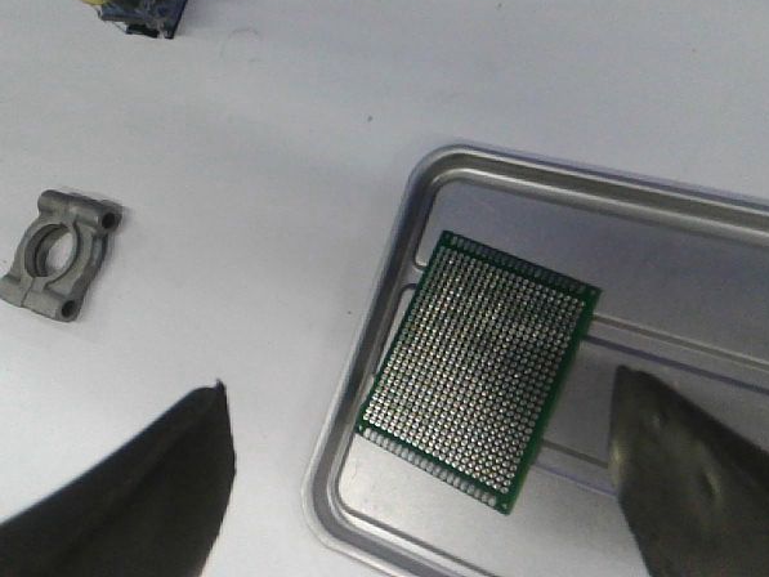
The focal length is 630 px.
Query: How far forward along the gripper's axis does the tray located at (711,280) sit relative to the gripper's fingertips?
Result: 3.8 inches more.
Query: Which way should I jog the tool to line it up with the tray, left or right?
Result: For the tray, it's right.
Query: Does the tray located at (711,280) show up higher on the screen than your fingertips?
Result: Yes.
